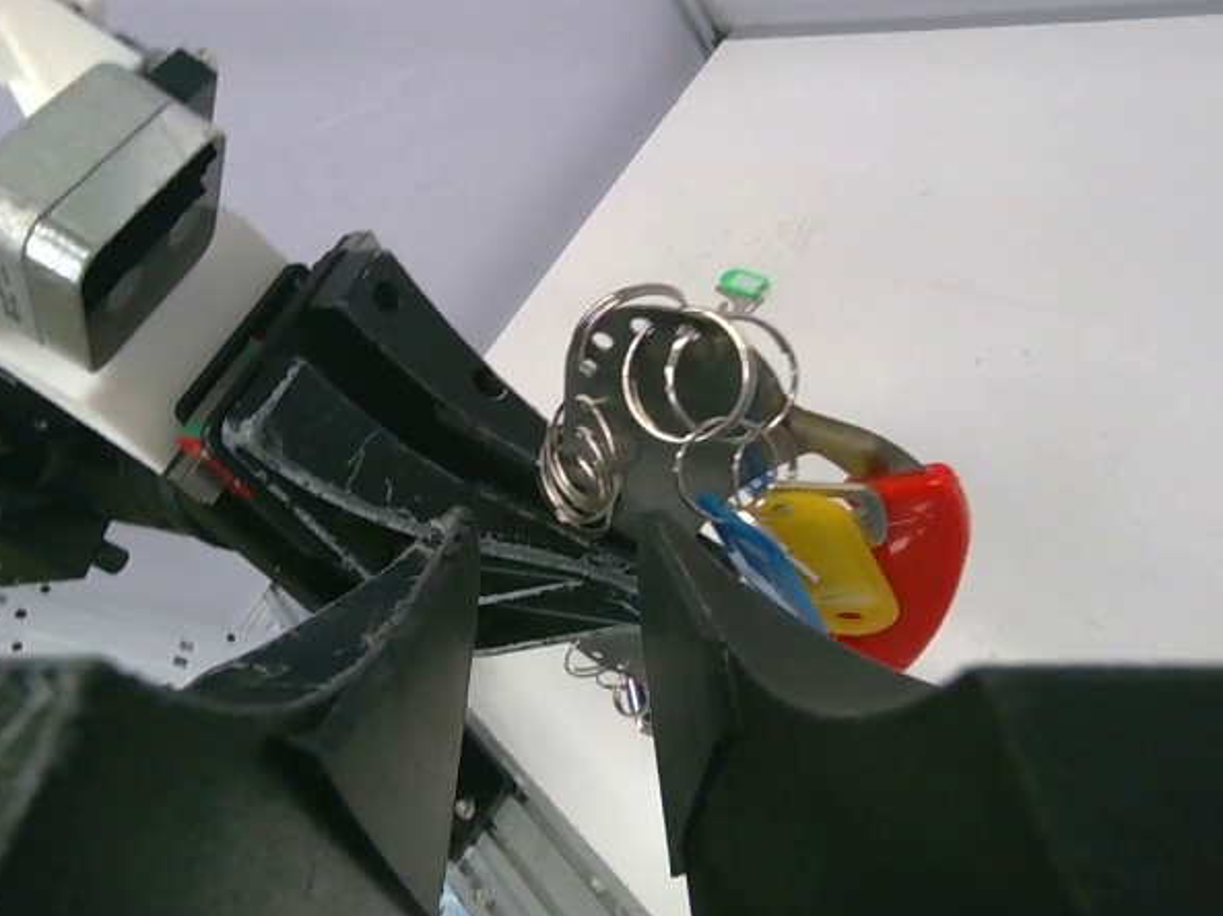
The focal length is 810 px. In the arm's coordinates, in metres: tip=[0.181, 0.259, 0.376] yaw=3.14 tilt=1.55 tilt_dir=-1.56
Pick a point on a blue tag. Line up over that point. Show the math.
Blue tag: pixel (757, 555)
Going straight down, the gripper lands at: (983, 854)
Error right in the picture ≈ 0.029 m, after correcting for the viewing angle (in raw pixels, the point is left of the landing spot)
Error up in the picture ≈ -0.004 m
Picture right, in the arm's axes = (cos(yaw), sin(yaw)) = (cos(3.14), sin(3.14)) = (-1.000, 0.002)
Picture up, in the arm's axes = (-sin(yaw), cos(yaw)) = (-0.002, -1.000)
Move = error right × picture right + error up × picture up = 0.029 × (-1.000, 0.002) + (-0.004) × (-0.002, -1.000) = (-0.029, 0.004) m
Target = tip + move = (0.181, 0.259) + (-0.029, 0.004) = (0.152, 0.263) m
Distance to move = √((-0.029)² + 0.004²) = 0.029 m
Lined up already (within 0.02 m)? 0.029 ≥ 0.02, so no
